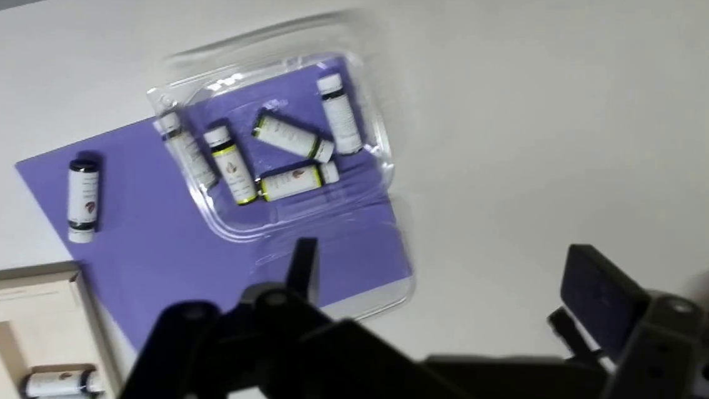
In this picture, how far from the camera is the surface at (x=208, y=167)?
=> 43.9 centimetres.
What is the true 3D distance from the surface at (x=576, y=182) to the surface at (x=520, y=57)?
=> 17.0 centimetres.
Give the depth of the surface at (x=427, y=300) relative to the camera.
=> 56.3 centimetres.
